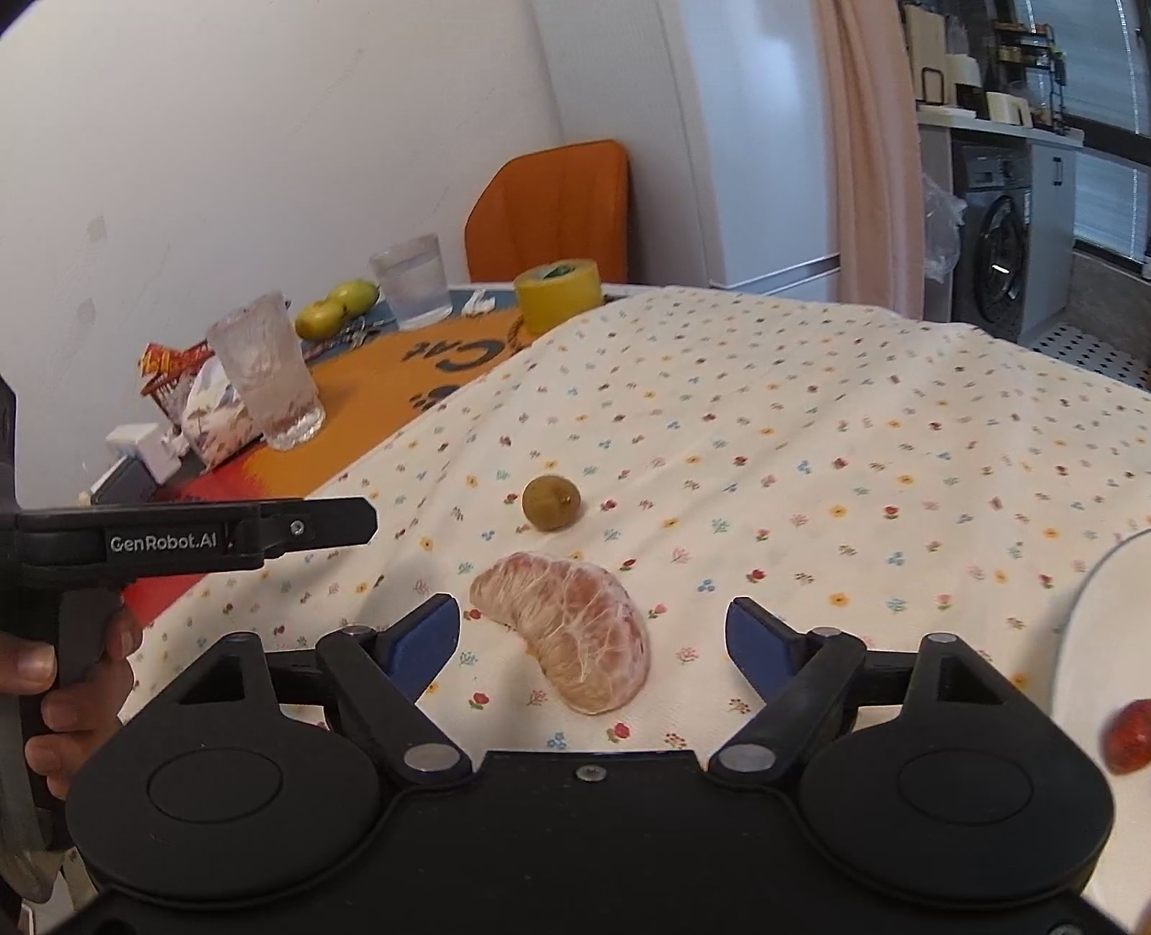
Q: If the robot must leave behind whichever item appears nearer the bottom of the photo, which of the small round yellow-brown fruit at pixel (549, 501) or the yellow tape roll at pixel (553, 293) does it take?
A: The yellow tape roll.
Q: Cropping slivers off the image's lower edge, which object is lost sooner, the small round yellow-brown fruit at pixel (549, 501) or the yellow tape roll at pixel (553, 293)?
A: The small round yellow-brown fruit.
